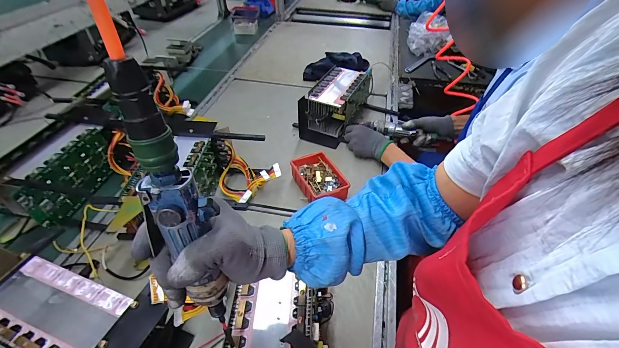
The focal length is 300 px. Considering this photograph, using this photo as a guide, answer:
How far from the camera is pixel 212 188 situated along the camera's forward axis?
2.403 ft

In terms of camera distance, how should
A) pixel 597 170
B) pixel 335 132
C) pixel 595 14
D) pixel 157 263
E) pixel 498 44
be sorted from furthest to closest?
pixel 335 132, pixel 498 44, pixel 157 263, pixel 595 14, pixel 597 170

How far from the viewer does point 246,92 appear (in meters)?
1.15

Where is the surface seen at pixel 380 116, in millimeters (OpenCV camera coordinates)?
(246, -198, 1029)

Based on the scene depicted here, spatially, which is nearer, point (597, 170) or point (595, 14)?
point (597, 170)

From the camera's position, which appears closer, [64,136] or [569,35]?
[569,35]

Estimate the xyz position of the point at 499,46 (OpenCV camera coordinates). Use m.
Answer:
(0.429, -0.288, 0.663)

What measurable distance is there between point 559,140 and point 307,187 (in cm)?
54.7

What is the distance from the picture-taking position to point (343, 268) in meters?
0.30

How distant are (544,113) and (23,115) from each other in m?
1.46

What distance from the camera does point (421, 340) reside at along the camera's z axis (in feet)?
0.78

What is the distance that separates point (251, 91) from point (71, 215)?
69.2 centimetres

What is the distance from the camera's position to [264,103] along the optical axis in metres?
1.07

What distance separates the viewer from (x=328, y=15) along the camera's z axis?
2.17 m

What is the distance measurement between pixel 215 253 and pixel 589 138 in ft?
0.85

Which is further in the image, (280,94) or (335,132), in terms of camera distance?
(280,94)

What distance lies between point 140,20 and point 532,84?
2415mm

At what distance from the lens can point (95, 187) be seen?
0.77m

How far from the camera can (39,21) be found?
1.826 ft

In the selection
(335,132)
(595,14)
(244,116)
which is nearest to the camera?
(595,14)

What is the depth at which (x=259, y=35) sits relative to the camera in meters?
1.68

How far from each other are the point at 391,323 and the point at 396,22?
1.75 meters

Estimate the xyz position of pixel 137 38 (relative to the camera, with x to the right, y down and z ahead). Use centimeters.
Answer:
(-88.0, -69.2, 157.2)
